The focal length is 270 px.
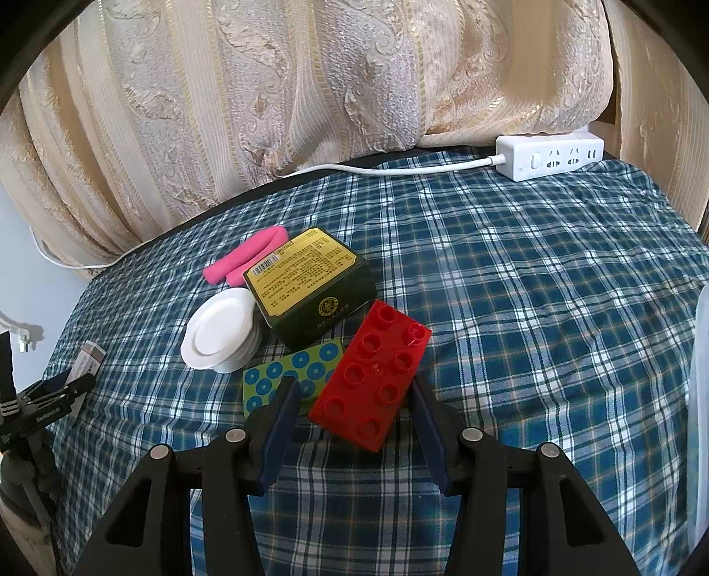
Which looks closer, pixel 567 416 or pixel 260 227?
pixel 567 416

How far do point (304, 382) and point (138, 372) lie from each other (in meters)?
0.189

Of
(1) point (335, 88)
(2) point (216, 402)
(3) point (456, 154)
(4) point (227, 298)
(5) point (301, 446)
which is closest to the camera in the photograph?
(5) point (301, 446)

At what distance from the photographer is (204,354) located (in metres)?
0.154

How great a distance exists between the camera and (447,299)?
0.156 meters

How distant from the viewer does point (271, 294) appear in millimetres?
153

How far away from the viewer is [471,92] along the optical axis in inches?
9.24

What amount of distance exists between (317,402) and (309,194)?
269 mm

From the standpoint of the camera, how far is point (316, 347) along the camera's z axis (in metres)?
0.140

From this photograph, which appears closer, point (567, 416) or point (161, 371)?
point (567, 416)

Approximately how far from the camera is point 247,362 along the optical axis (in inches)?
6.46

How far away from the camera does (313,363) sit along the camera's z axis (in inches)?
5.31

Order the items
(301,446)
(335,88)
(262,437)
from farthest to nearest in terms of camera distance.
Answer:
(335,88), (301,446), (262,437)

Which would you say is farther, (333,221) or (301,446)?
(333,221)

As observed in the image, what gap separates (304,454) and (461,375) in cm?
8.4

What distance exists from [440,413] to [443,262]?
4.56 inches

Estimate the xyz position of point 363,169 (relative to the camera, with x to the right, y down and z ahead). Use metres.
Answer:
(0.008, -0.164, 0.283)

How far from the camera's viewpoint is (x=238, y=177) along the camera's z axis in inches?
13.65

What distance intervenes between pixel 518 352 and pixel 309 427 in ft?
0.372

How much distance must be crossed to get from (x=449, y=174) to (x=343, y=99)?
14.2cm

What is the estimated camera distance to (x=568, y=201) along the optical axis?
18.5 cm

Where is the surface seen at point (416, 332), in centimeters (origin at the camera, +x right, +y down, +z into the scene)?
(2.7, 0.9, 12.1)

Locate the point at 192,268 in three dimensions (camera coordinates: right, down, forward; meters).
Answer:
(-0.190, -0.050, 0.273)
